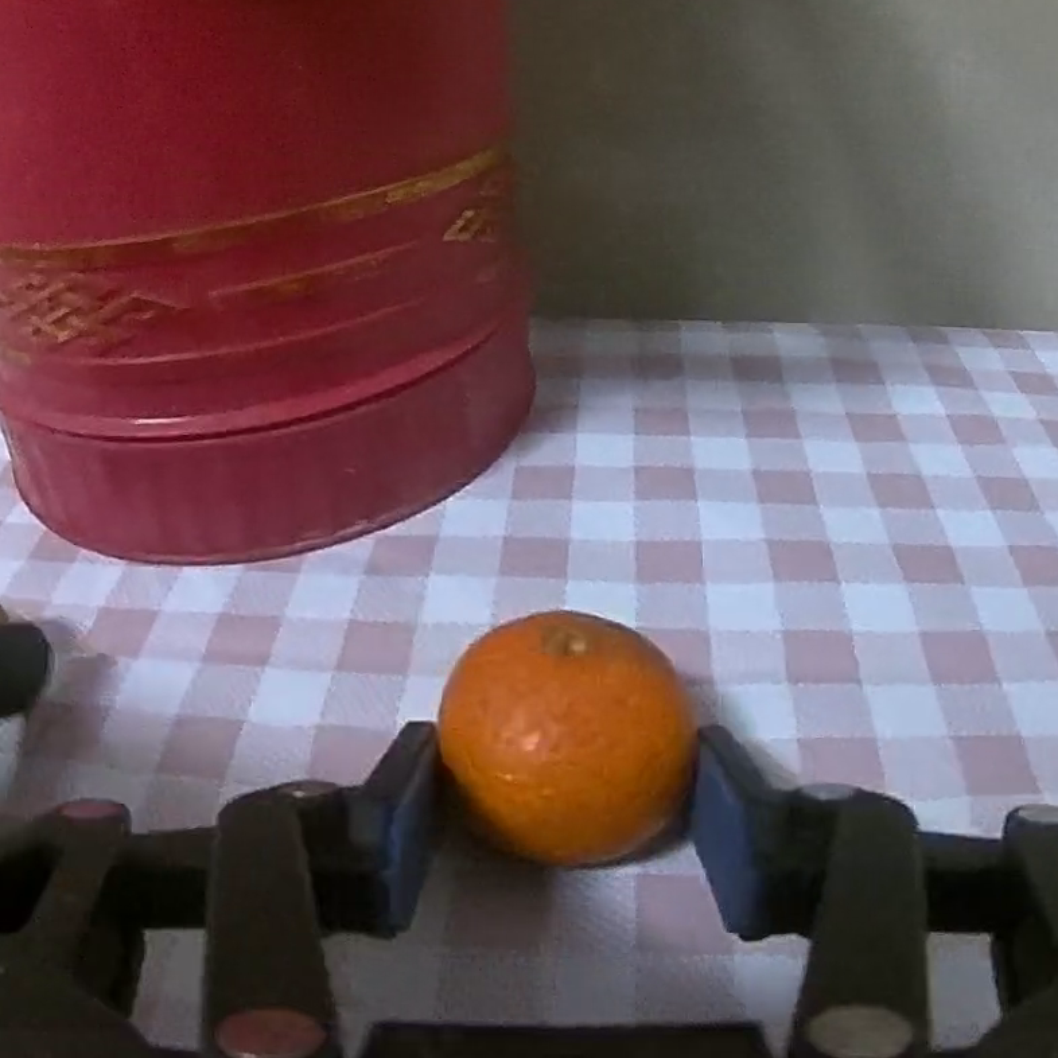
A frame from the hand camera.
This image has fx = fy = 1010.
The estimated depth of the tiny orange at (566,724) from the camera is 12.8 cm.
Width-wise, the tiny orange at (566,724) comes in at 3.5 cm.
